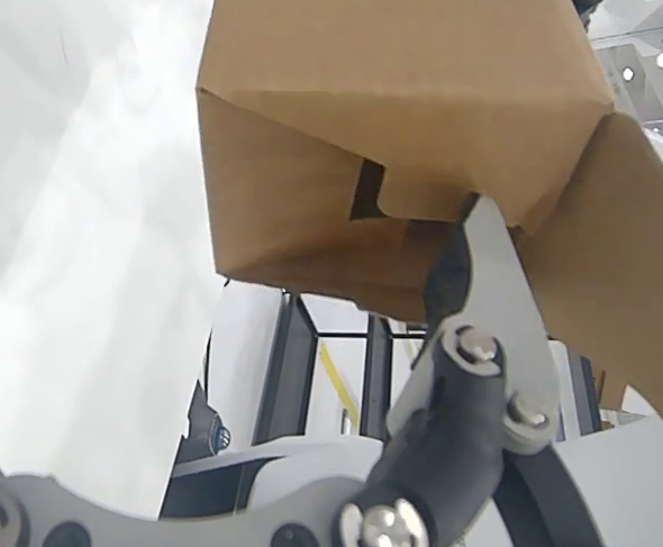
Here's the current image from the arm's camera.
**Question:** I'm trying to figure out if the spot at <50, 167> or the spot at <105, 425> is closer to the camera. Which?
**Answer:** Comparing the spot at <50, 167> with the spot at <105, 425>, the nearer to the camera is the spot at <50, 167>.

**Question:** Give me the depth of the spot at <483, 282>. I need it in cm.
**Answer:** The distance between the lens and the spot at <483, 282> is 11.0 cm.

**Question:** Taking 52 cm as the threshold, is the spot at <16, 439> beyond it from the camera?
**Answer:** No

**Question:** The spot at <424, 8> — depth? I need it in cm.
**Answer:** In this image, the depth of the spot at <424, 8> is roughly 11.8 cm.

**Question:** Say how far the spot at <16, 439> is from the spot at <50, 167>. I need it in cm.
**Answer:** The segment joining the spot at <16, 439> and the spot at <50, 167> has a length of 15.2 cm.

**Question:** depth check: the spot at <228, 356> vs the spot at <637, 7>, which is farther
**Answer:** Of the two, the spot at <228, 356> and the spot at <637, 7>, the farther is the spot at <637, 7>.

